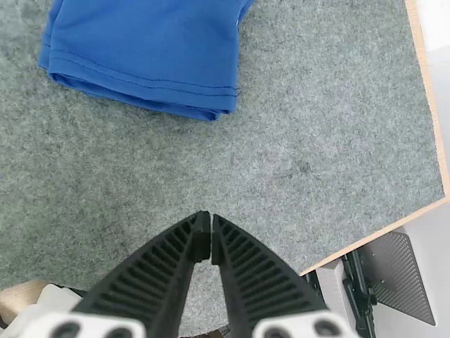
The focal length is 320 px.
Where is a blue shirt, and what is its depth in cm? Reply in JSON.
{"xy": [148, 48], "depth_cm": 24.3}
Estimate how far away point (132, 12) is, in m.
0.241
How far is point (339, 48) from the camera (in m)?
0.338
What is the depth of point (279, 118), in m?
0.315
